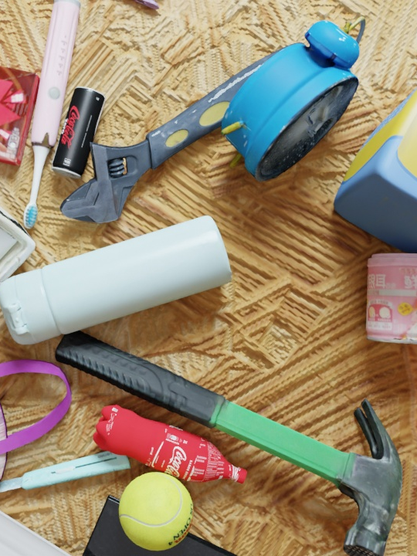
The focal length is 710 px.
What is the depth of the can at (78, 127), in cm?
66.9
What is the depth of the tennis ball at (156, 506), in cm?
62.1
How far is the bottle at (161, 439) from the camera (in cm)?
64.4
